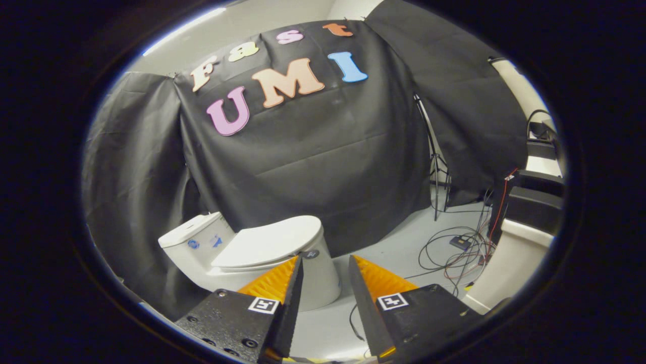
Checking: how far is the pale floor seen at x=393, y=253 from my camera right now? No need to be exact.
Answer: Roughly 74 centimetres from the viewpoint.
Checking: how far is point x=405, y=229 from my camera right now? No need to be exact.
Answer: Roughly 93 centimetres from the viewpoint.
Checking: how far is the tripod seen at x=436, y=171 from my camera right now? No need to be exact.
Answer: Roughly 98 centimetres from the viewpoint.
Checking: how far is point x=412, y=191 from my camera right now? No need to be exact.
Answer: Roughly 100 centimetres from the viewpoint.
